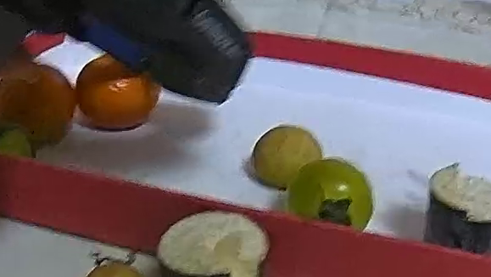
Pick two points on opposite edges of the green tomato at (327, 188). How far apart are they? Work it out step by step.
Real size ≈ 3.2 cm
Edge pixels: (292, 181), (372, 198)
Size in the image = √((372 - 292)² + (198 - 181)²) = 82 px
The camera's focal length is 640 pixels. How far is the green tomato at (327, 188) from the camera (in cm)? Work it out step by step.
Distance = focal length × real size / size in the image = 640 × 3.2 / 82 = 25.0 cm
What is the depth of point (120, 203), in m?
0.234
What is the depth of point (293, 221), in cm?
20.6
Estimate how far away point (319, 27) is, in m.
0.500
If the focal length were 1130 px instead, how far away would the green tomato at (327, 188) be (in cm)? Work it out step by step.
Distance = focal length × real size / size in the image = 1130 × 3.2 / 82 = 44.1 cm
